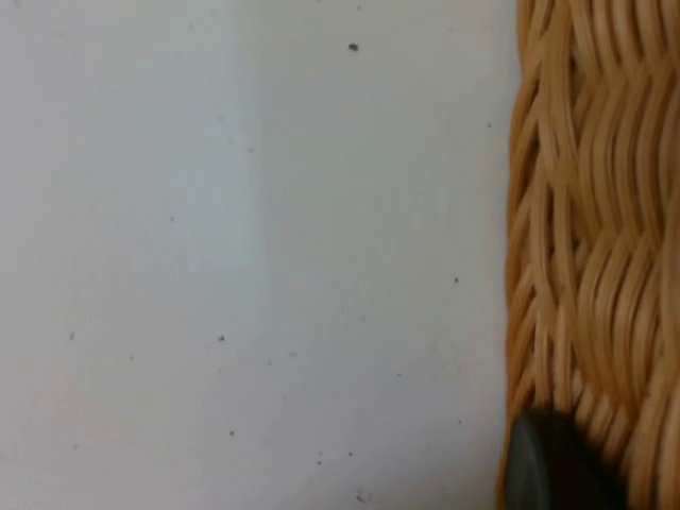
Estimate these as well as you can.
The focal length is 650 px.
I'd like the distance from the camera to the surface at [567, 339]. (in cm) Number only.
11.4
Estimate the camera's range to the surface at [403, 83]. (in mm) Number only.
118
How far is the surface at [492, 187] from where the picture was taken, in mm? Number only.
126
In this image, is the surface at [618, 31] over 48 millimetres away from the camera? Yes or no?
yes
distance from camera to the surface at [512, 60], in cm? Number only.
12.4
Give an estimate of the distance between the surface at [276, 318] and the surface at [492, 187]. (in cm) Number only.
4.9
